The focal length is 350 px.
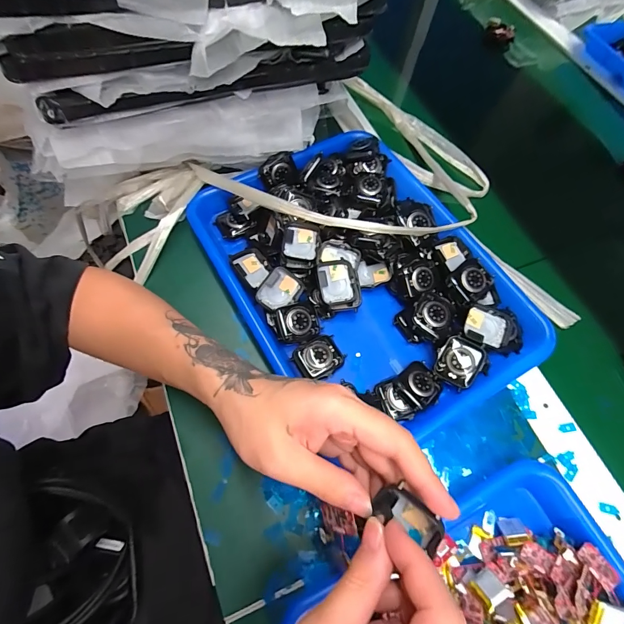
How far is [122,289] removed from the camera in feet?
0.99

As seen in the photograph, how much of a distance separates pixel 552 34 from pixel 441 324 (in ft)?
1.95

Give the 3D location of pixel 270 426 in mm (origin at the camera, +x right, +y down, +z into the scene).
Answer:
(-25, 68, 206)

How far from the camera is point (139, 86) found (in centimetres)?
30.1

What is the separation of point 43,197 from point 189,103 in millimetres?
1329

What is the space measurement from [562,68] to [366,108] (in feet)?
1.27

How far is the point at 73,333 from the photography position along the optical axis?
0.30 meters

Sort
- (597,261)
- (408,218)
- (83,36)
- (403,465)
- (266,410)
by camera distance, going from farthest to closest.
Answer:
(597,261) → (408,218) → (83,36) → (266,410) → (403,465)

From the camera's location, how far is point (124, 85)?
297 mm

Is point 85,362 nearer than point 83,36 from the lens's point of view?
No

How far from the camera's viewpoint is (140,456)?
16.40 inches

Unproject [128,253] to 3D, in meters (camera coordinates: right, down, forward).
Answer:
(-0.201, -0.064, 0.381)

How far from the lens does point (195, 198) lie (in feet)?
1.26

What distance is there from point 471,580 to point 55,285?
1.302 feet

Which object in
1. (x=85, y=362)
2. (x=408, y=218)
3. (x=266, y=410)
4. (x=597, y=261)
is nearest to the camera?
(x=266, y=410)

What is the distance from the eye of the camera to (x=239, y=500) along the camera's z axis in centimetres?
29.3

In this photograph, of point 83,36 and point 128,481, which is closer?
point 83,36

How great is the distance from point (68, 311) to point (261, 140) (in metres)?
0.26

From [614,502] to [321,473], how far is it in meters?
0.28

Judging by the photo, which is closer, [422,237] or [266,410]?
[266,410]

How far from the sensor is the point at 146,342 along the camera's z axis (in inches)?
10.77

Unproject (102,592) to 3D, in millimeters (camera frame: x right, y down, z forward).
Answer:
(-187, 251, 310)

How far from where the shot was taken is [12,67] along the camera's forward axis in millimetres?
266
